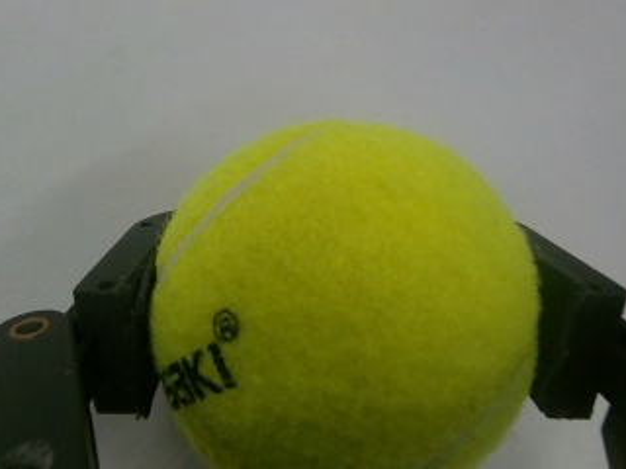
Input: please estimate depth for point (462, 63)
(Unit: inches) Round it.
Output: 6 in.
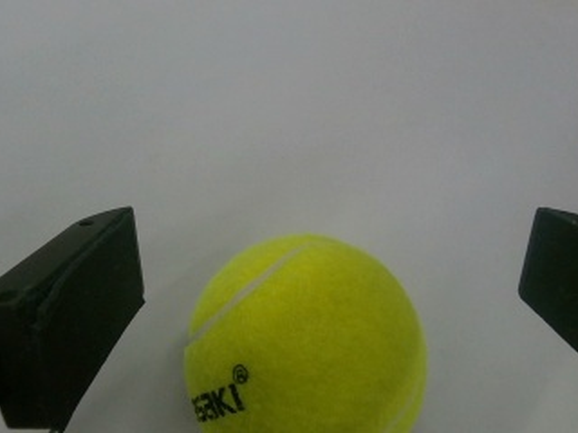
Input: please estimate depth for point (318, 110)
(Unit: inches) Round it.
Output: 7 in.
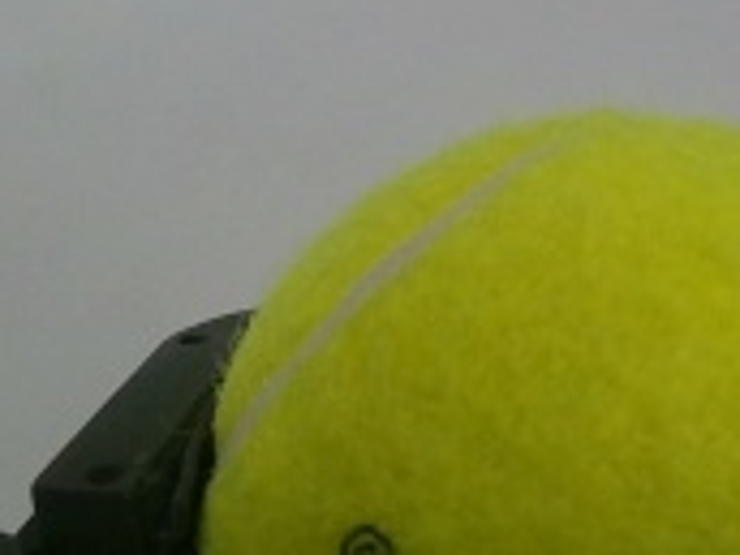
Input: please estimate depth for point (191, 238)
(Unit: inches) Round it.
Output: 8 in.
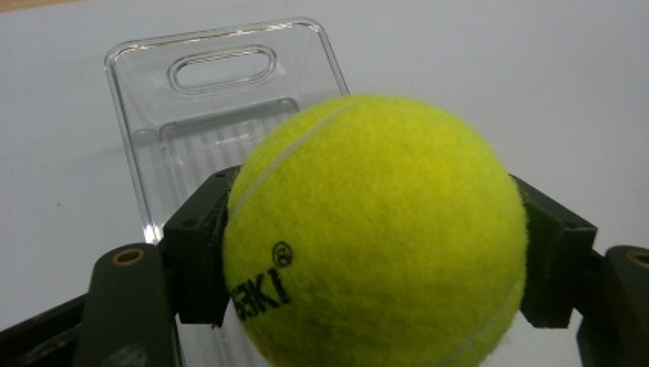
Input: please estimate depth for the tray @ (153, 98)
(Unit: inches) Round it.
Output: 7 in.
